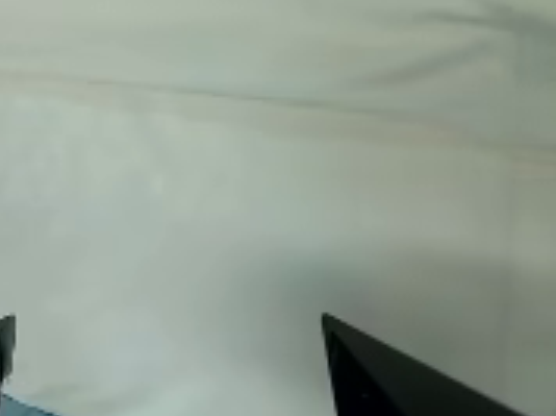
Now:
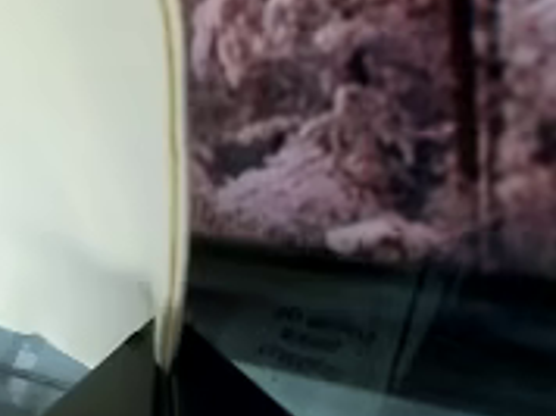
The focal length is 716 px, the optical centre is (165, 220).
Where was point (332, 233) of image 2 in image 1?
out of view
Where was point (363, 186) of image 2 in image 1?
out of view
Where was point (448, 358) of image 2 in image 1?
out of view
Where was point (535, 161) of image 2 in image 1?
out of view
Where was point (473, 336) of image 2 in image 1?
out of view
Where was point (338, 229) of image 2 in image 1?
out of view
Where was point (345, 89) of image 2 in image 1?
out of view
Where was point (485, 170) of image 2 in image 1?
out of view
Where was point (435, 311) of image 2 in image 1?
out of view
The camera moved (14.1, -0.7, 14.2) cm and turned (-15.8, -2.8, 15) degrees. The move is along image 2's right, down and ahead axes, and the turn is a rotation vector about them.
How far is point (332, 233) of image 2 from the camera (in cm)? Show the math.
Same point in image 1: out of view, so can't triangulate
Depth ~ 17.2 cm
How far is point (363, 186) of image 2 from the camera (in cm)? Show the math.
Same point in image 1: out of view, so can't triangulate
Depth ~ 15.8 cm
